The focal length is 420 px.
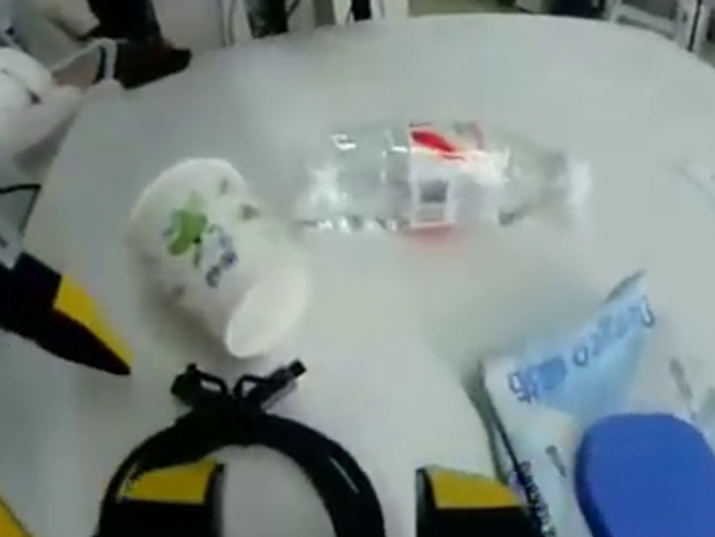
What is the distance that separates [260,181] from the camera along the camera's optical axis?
0.925ft

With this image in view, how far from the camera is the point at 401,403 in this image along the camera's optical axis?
0.563ft

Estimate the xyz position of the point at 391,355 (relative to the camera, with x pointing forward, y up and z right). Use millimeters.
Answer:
(188, -40, 16)

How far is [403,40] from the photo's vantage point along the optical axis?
0.485 m

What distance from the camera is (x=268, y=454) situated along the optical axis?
0.157m

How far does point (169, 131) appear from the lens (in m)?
0.351

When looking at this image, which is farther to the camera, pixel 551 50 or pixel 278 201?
pixel 551 50

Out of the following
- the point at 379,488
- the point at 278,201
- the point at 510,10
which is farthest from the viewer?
the point at 510,10

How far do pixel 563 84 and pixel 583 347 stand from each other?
0.360 m

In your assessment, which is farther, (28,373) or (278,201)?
(278,201)

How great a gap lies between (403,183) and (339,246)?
0.053 meters

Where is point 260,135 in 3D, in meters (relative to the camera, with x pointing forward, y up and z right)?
(0.326, 0.111, -0.079)

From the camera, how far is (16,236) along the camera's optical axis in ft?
0.427

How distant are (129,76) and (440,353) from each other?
0.524 meters

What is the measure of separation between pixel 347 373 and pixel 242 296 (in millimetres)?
62

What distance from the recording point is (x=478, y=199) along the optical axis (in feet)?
0.688

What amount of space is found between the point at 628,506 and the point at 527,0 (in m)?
4.454

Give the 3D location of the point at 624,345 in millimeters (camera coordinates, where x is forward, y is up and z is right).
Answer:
(164, -34, 127)

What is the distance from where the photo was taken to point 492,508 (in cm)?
7.4

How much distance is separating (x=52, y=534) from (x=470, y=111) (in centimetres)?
41.7

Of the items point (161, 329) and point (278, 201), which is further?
point (278, 201)

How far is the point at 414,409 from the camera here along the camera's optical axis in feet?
0.556

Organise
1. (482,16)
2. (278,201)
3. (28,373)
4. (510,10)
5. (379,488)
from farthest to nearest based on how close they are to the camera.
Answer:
(510,10) > (482,16) > (278,201) > (28,373) > (379,488)
